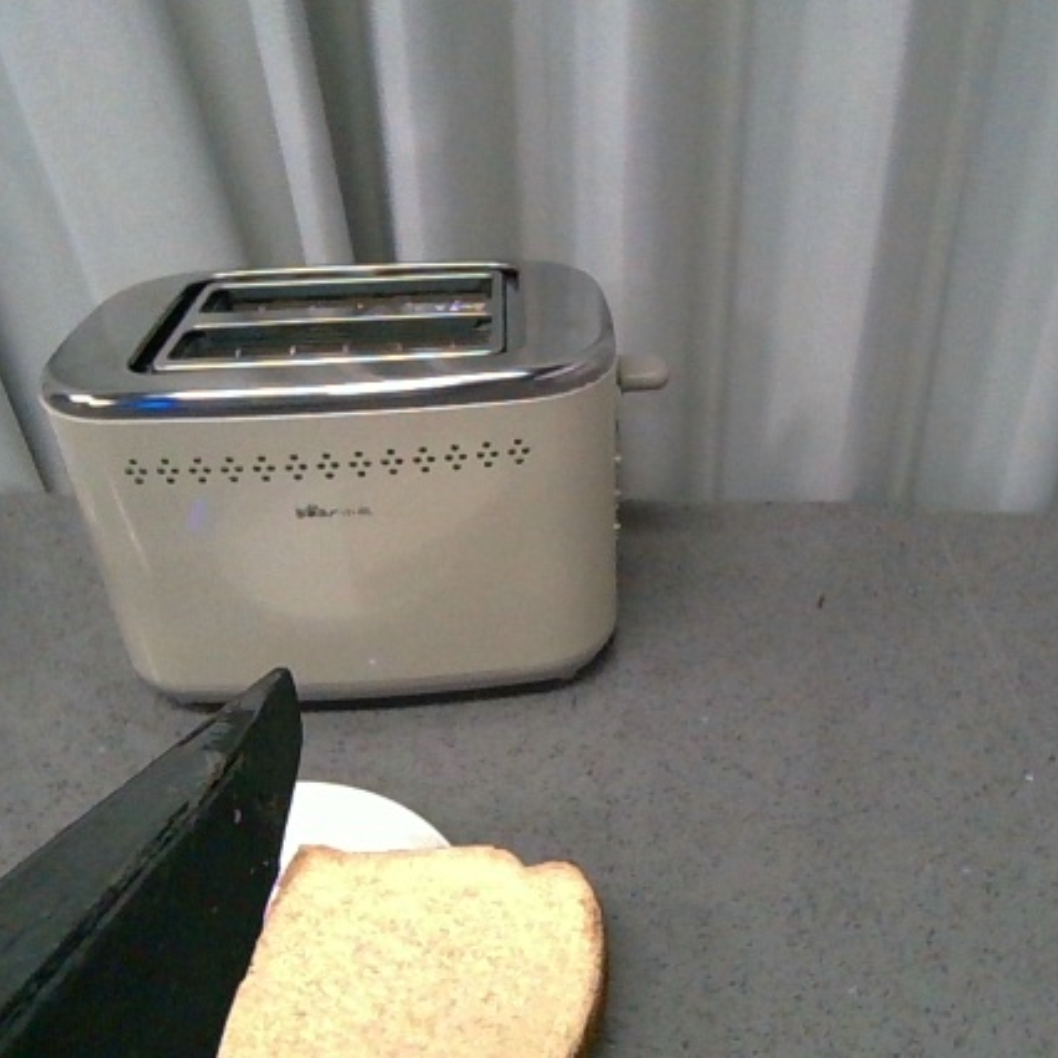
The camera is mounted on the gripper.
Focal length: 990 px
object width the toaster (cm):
24.1
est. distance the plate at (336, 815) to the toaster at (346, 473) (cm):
14.9
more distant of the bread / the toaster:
toaster
